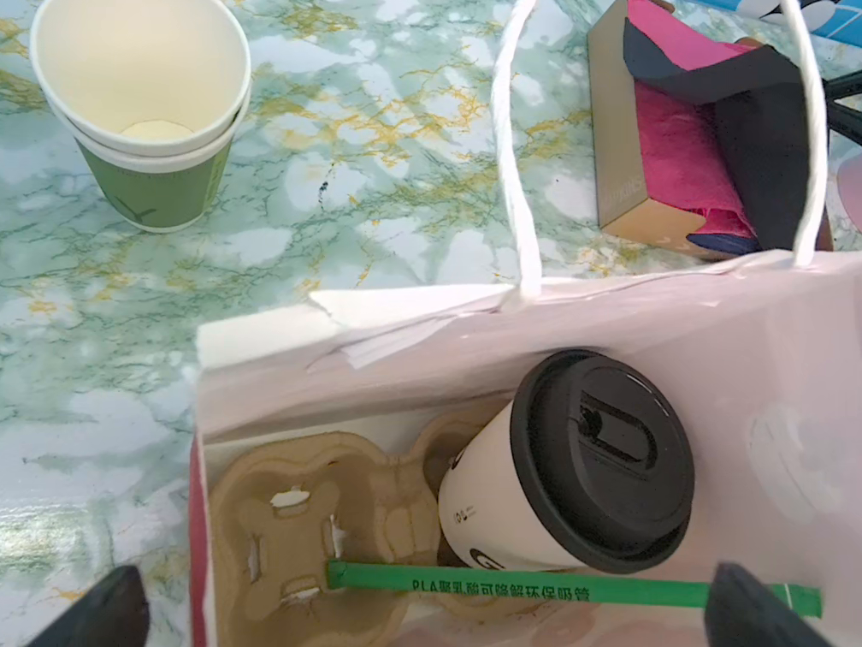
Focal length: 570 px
Query: Which side of the white paper cup at pixel column 499, row 507 is the midpoint between the pulp carrier at pixel column 305, row 560 and the white paper cup at pixel column 499, row 507, right or left?
Result: left
Query: After turning the printed photo 180 degrees, which side of the pulp carrier at pixel column 305, row 560 is the white paper cup at pixel column 499, row 507 on, left or right?
Result: left
